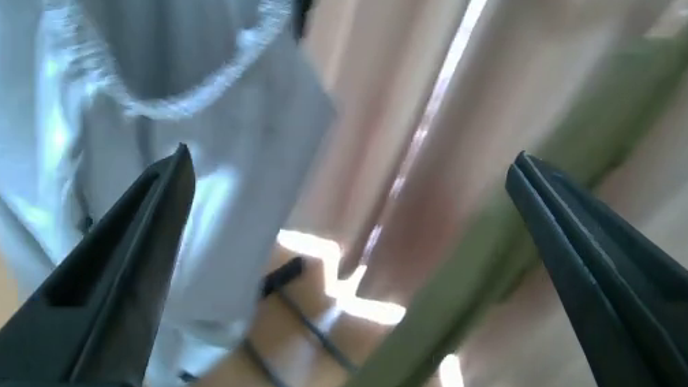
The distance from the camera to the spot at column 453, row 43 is 74.0 cm.
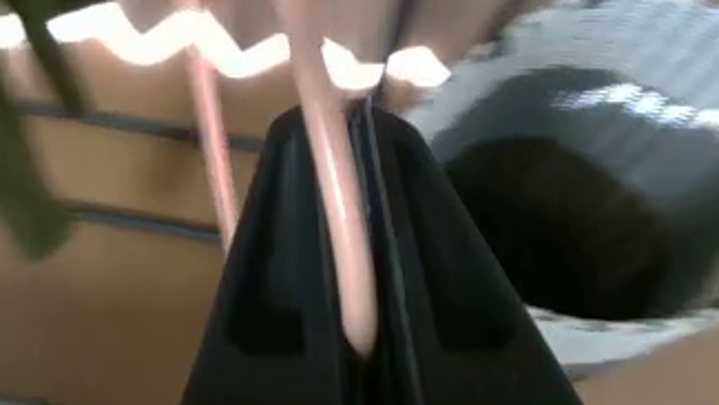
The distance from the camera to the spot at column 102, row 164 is 105.1 cm.
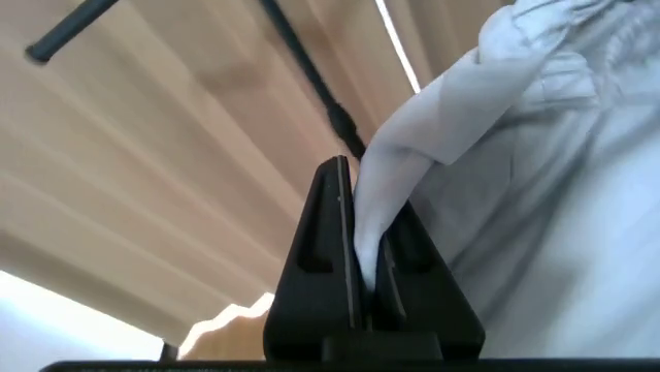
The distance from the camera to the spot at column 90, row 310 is 124.1 cm.
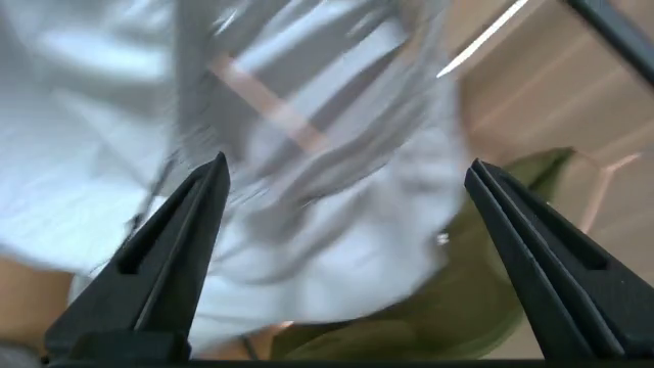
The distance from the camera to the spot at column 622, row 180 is 51.4 cm.
